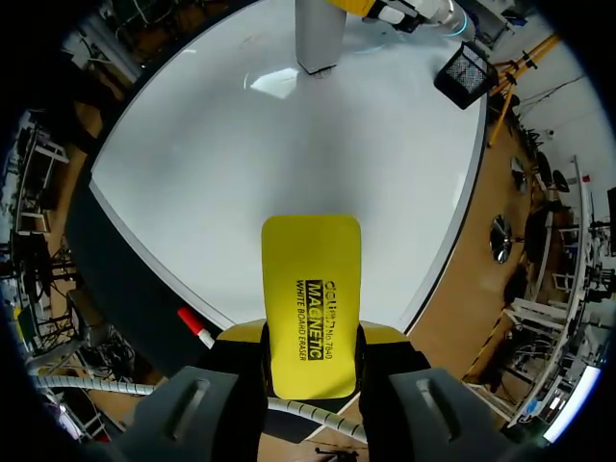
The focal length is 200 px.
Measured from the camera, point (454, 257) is 23.6 centimetres away.
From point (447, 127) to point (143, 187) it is 45.2 centimetres.
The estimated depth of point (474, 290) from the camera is 23.7 centimetres.
